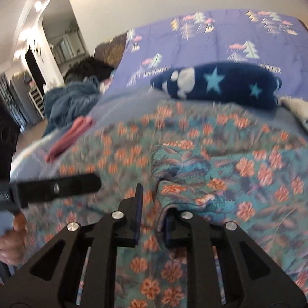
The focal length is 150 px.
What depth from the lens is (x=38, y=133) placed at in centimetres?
265.0

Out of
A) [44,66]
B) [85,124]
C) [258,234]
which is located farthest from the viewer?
[44,66]

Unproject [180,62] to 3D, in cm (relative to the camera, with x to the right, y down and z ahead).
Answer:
(14.5, -49.1, 65.9)

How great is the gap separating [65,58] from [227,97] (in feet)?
13.71

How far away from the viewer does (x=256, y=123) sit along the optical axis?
6.86 inches

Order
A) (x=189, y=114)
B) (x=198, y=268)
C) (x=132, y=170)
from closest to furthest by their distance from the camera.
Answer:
1. (x=198, y=268)
2. (x=132, y=170)
3. (x=189, y=114)

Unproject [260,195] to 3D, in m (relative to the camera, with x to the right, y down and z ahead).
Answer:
(0.108, 0.043, 0.115)

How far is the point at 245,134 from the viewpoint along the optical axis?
171 mm

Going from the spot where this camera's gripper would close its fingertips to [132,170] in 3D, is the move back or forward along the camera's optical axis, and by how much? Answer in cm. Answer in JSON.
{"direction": "forward", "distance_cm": 6.3}

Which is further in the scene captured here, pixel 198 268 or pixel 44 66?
pixel 44 66

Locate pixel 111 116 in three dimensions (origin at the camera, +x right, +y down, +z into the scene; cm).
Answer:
(-11.4, -10.3, 37.5)

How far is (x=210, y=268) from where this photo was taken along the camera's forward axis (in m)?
0.04

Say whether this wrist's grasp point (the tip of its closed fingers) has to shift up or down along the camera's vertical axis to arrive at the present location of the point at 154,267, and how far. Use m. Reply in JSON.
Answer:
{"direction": "down", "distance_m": 0.065}

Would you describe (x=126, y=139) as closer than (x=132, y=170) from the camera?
No

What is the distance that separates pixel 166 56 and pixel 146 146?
0.79m

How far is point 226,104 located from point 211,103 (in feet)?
0.17

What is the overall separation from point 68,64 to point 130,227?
3.96 m

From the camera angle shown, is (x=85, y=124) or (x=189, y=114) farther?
(x=85, y=124)

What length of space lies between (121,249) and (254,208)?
13.3 centimetres

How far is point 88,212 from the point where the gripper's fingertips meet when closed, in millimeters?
91

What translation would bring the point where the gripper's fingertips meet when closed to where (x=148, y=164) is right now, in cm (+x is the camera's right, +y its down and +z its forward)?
(-0.5, -1.9, 6.1)

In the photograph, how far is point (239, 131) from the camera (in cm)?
17.7

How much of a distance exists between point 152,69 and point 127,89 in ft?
0.68

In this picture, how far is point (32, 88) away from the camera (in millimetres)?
2754

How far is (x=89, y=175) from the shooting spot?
10.9 cm

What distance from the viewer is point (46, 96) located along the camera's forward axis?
88.8 centimetres

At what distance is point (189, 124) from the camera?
215mm
